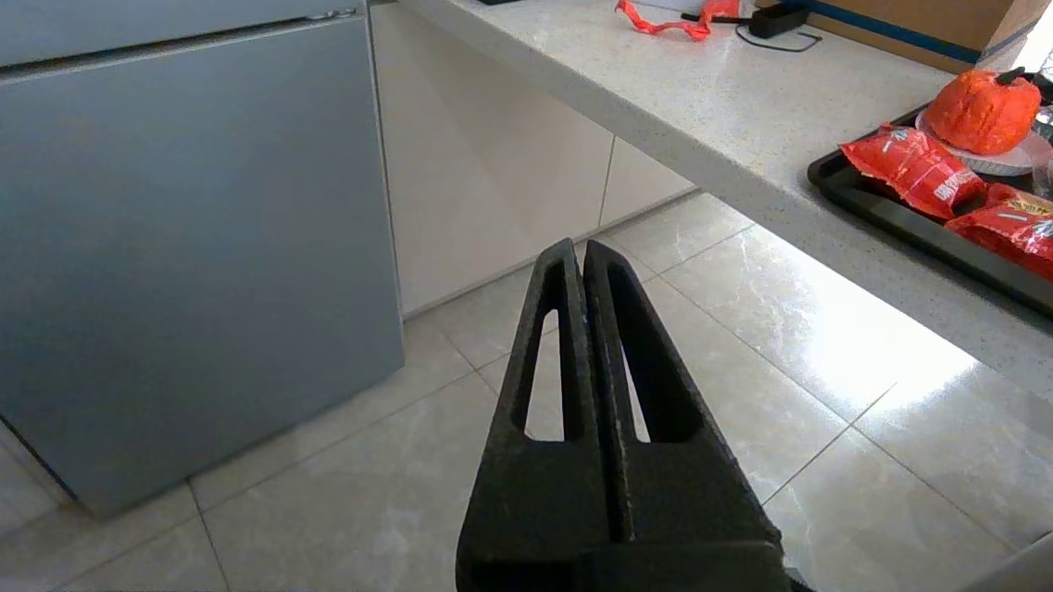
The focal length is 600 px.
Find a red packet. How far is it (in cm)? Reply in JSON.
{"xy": [915, 170], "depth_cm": 41.2}
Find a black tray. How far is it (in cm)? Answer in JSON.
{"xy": [907, 216], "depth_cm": 38.5}
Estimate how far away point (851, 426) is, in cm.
123.6
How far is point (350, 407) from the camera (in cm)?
120.4
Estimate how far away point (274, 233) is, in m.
0.916
